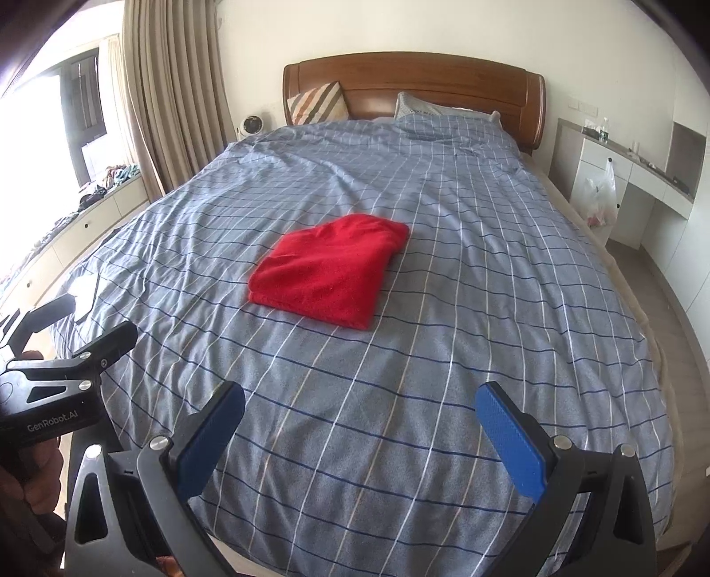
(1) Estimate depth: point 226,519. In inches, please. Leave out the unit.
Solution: 8.5
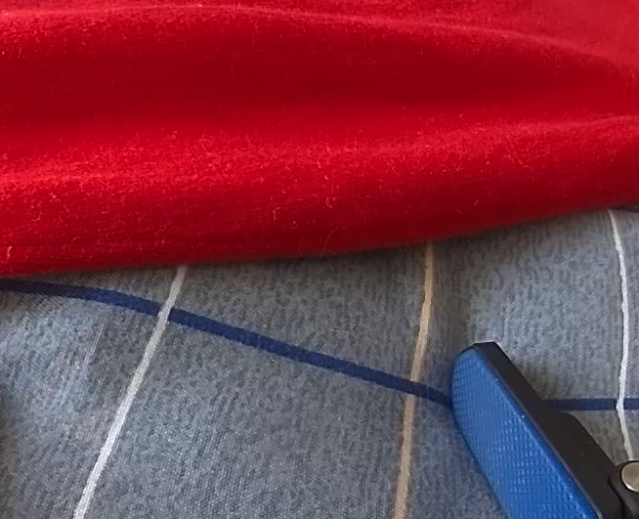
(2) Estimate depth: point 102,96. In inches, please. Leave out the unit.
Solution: 4.7
